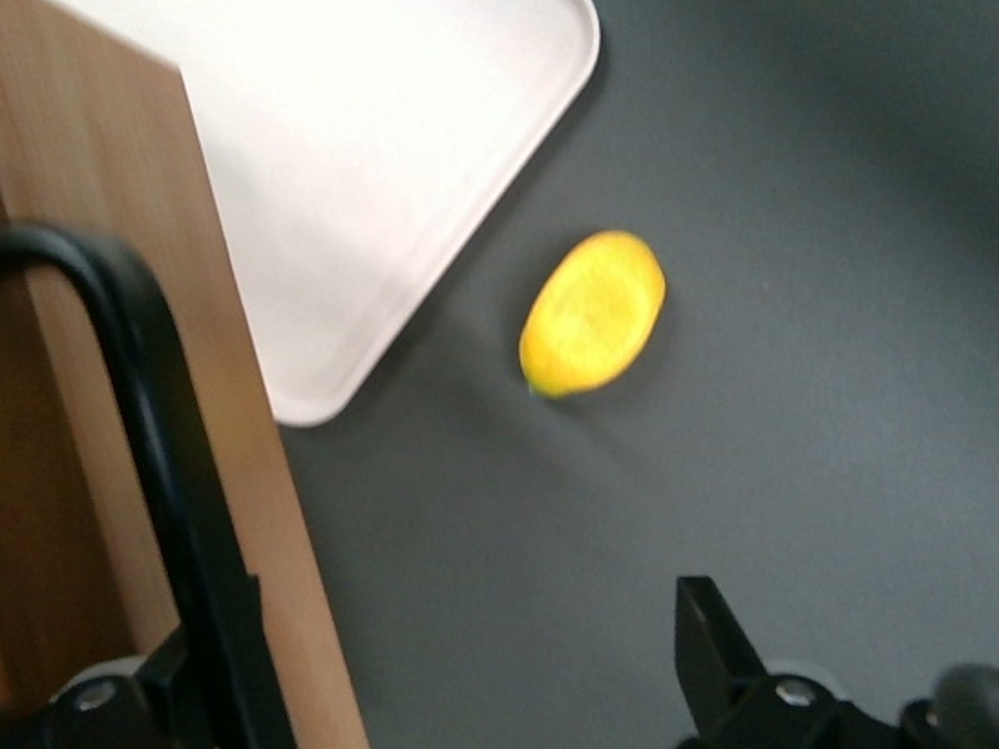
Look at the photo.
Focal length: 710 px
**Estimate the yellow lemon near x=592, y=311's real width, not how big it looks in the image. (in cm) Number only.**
5.5

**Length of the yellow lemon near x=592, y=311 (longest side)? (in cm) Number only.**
8.6

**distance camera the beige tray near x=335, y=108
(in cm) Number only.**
36.4

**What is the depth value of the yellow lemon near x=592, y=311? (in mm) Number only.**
323

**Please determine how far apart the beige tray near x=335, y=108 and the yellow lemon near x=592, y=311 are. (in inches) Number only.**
6.8

